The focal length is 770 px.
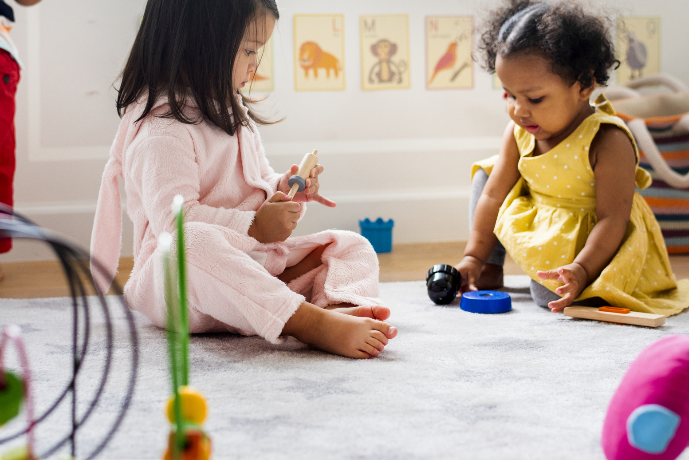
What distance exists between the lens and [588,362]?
0.89 m

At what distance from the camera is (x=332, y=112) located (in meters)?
1.84

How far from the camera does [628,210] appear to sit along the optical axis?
118 centimetres

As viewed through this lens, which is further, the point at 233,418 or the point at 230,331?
the point at 230,331

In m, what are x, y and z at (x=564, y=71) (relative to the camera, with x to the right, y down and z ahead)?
(0.33, -0.24, 1.16)

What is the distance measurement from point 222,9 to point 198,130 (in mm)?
166

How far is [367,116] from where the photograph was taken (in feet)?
6.09

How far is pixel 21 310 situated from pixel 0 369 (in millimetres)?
801

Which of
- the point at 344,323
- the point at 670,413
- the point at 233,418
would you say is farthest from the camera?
the point at 344,323

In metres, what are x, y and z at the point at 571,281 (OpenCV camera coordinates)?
(0.33, 0.07, 1.13)

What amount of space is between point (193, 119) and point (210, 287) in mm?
238

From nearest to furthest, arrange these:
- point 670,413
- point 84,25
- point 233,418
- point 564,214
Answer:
point 670,413 → point 233,418 → point 564,214 → point 84,25

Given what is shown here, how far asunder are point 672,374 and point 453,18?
1.48 meters

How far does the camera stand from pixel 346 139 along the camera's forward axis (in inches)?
72.9

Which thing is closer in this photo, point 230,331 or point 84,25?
point 230,331

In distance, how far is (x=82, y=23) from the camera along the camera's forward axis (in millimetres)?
1667

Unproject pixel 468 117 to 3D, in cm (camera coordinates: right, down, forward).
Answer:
(31, -28, 192)

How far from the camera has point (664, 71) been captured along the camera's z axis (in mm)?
2034

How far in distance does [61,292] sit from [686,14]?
170 centimetres

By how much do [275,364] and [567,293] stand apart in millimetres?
475

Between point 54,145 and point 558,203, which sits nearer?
point 558,203

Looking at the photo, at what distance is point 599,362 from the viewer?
34.9 inches

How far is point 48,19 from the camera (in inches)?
64.9
